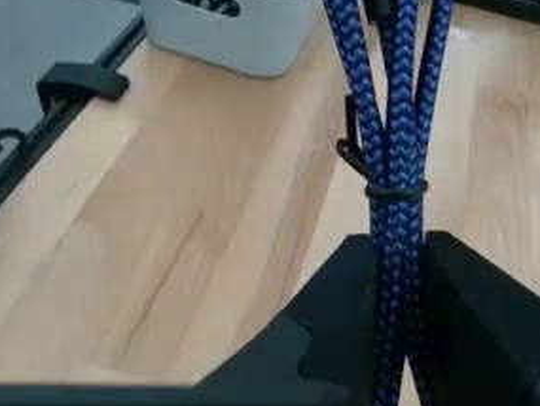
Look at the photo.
Tell me which of the point at column 281, row 23 and the point at column 71, row 46 is more distant from the lens. Answer: The point at column 71, row 46
Estimate the camera's range to the point at column 205, row 219. Answer: About 38.9 cm
how far away is the point at column 281, row 23 from the point at column 205, row 219 Answer: About 16.2 cm
delta depth the point at column 2, row 6 vs the point at column 379, row 405? Answer: About 180.8 cm
Measure the point at column 440, row 122 to the point at column 2, row 6, straight line. Answer: About 180.1 cm
